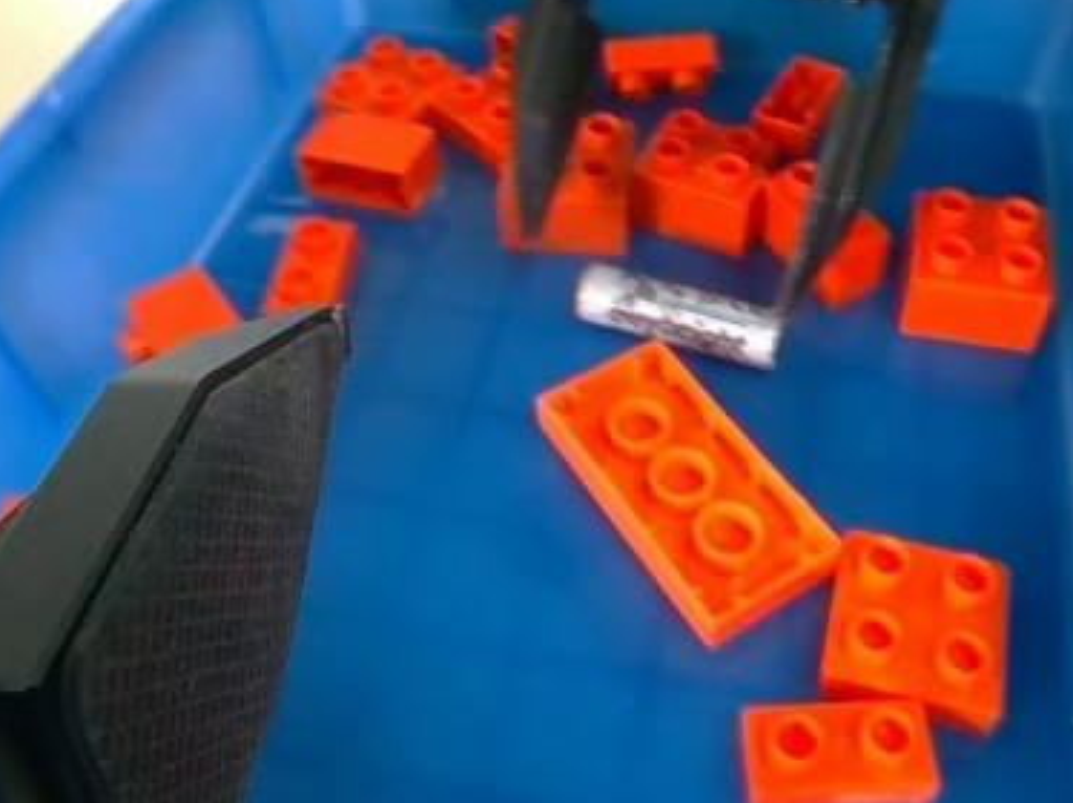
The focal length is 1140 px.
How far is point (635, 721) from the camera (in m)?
0.197
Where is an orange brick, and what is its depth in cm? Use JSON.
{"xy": [727, 534], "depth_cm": 21.4}
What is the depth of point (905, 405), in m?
0.242
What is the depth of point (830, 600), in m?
0.212
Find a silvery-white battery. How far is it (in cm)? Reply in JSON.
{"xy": [712, 325], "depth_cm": 24.9}
